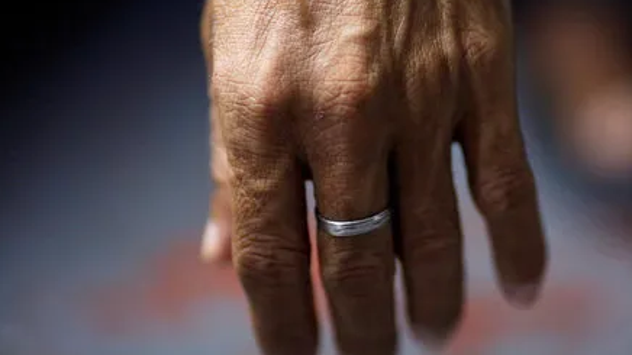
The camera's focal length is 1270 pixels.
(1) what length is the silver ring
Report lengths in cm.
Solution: 1.9 centimeters
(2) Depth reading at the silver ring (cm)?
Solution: 33.5 centimeters
